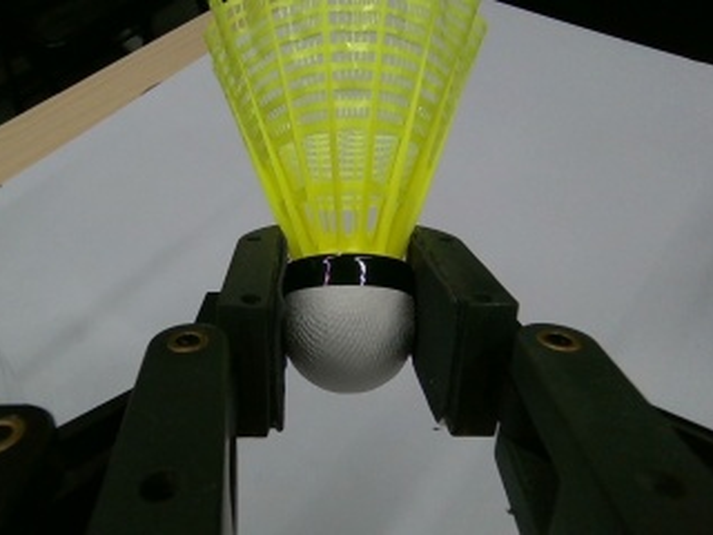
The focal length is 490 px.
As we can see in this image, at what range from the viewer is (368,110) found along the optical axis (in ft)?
0.269

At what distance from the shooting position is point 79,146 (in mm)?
318

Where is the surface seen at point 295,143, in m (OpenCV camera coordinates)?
(-0.011, -0.021, 0.082)

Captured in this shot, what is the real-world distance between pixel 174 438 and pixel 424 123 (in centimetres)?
6.5

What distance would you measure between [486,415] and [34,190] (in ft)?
1.058

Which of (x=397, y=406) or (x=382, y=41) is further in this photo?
(x=397, y=406)

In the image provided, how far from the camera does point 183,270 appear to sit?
26.1 centimetres

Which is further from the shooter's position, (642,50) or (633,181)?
(642,50)

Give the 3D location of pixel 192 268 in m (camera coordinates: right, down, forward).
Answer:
(-0.091, 0.001, 0.261)

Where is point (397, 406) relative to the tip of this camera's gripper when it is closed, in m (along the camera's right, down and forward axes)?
(0.018, 0.061, 0.108)

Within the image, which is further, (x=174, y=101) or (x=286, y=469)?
(x=174, y=101)

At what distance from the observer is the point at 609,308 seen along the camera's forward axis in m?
0.253

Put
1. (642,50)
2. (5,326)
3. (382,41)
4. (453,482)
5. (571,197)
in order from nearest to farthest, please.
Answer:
(382,41), (453,482), (5,326), (571,197), (642,50)

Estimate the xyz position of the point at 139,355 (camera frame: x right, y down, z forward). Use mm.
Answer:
(-108, 44, 230)

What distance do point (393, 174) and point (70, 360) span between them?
214mm

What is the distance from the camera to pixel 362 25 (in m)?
0.079

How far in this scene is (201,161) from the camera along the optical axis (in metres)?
0.311

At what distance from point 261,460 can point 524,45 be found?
0.366 metres

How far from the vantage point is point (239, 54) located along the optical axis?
0.266ft

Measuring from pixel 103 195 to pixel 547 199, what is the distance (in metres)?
0.272

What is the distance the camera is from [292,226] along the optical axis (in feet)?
0.288

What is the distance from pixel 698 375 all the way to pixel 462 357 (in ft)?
0.703

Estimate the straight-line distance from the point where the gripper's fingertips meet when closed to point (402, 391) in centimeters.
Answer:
12.7

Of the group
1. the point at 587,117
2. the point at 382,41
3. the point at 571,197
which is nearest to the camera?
the point at 382,41

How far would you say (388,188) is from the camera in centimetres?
8.7

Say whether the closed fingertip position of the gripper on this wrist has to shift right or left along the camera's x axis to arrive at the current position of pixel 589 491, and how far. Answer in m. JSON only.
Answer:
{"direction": "right", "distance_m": 0.024}

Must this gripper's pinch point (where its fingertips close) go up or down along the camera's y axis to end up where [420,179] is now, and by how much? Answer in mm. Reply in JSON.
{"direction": "up", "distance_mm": 18}
